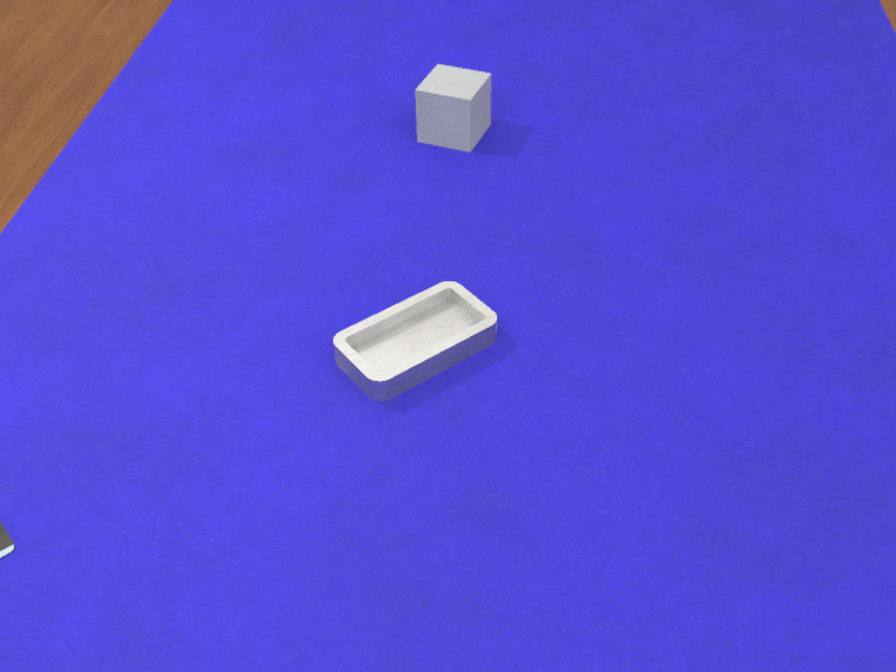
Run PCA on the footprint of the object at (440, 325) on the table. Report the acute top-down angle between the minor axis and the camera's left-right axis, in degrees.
54

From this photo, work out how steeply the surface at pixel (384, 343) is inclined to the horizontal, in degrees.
0

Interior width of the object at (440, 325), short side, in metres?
0.032

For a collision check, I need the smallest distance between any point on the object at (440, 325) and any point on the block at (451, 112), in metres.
0.150

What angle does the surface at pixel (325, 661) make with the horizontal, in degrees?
0

